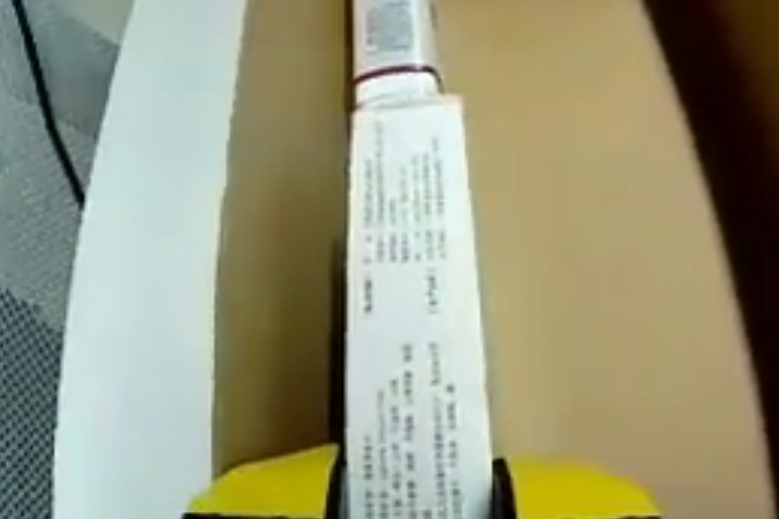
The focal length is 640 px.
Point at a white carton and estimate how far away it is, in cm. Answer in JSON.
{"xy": [415, 351], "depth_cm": 11.9}
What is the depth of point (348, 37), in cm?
23.5
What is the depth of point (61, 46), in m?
0.266
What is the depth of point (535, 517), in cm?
8.6
